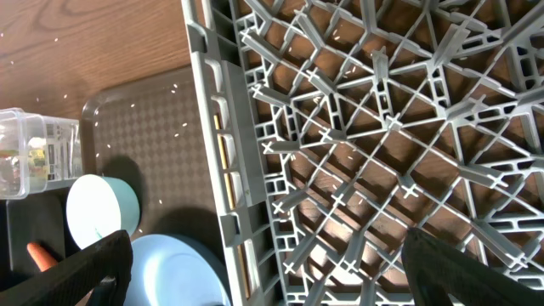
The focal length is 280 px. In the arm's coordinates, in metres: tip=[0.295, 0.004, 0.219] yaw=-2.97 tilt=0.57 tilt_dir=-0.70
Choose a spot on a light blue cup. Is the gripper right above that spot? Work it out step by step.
Light blue cup: at (103, 207)
Going straight down, the gripper lands at: (348, 184)
Gap right in the picture ≈ -0.381 m
Gap up in the picture ≈ -0.057 m
Picture right, in the arm's axes = (cos(yaw), sin(yaw)) = (cos(-2.97), sin(-2.97)) = (-0.985, -0.171)
Picture up, in the arm's axes = (-sin(yaw), cos(yaw)) = (0.171, -0.985)
Move = gap right × picture right + gap up × picture up = -0.381 × (-0.985, -0.171) + (-0.057) × (0.171, -0.985) = (0.366, 0.121) m
New position = tip + move = (0.295, 0.004) + (0.366, 0.121) = (0.661, 0.125) m
Length of the move = √(0.366² + 0.121²) = 0.385 m
Lined up (within 0.02 m)? 0.385 ≥ 0.02, so no
